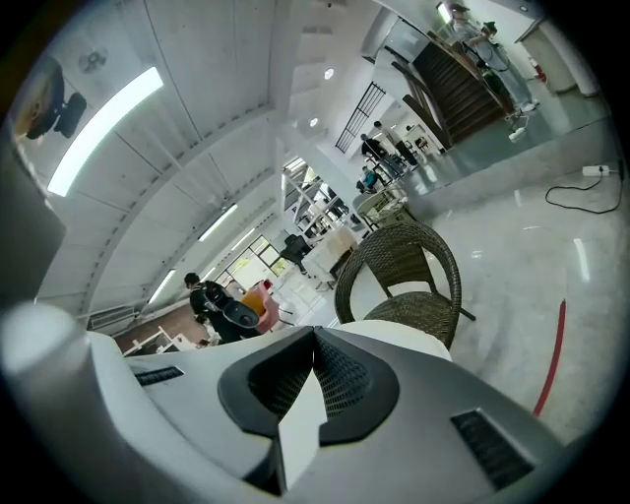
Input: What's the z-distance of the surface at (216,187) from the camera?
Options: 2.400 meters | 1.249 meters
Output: 2.400 meters
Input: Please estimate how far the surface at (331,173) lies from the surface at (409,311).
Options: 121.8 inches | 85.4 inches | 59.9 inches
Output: 85.4 inches
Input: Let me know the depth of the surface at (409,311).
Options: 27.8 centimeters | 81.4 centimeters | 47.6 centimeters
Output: 47.6 centimeters
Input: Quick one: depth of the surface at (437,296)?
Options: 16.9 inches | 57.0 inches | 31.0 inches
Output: 16.9 inches
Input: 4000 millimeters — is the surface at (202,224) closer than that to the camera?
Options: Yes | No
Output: Yes
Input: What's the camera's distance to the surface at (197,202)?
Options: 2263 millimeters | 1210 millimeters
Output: 2263 millimeters
